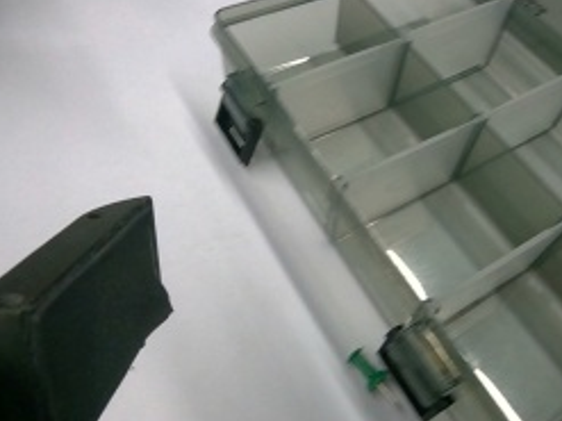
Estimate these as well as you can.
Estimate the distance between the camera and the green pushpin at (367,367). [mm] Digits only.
167

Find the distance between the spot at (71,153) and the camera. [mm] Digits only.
218

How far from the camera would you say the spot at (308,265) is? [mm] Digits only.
191

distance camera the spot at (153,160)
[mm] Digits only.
216

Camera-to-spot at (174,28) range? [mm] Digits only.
260

